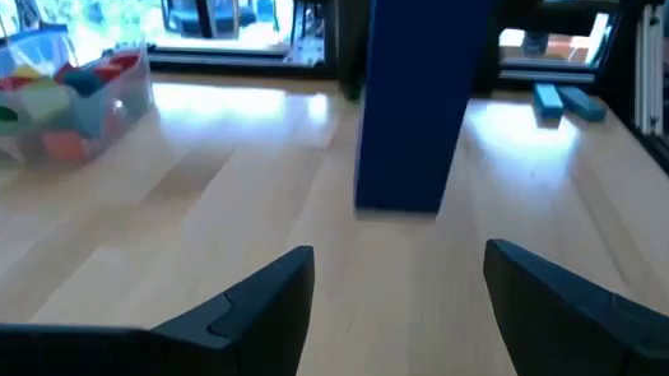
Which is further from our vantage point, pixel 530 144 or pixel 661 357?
pixel 530 144

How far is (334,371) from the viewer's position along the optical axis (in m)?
0.226

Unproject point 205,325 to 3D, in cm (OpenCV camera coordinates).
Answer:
(-1.9, 2.0, 6.1)

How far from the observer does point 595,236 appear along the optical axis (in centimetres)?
30.9

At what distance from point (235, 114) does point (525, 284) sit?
463 millimetres

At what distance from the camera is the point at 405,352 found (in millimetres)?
234

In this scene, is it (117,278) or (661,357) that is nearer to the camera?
(661,357)

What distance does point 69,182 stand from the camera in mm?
389

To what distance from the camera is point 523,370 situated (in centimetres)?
8.4

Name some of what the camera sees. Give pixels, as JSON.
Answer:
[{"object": "blue block", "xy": [410, 83]}]

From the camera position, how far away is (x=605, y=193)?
35.5 cm

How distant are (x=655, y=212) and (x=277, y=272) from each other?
0.374 metres

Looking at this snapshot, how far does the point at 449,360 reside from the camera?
0.753 ft

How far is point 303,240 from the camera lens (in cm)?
31.5

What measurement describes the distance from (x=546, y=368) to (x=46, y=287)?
1.033 feet

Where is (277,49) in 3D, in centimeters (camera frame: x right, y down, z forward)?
(-9.1, -22.1, 66.0)

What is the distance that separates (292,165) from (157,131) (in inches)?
6.89

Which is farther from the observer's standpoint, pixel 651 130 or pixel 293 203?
pixel 651 130
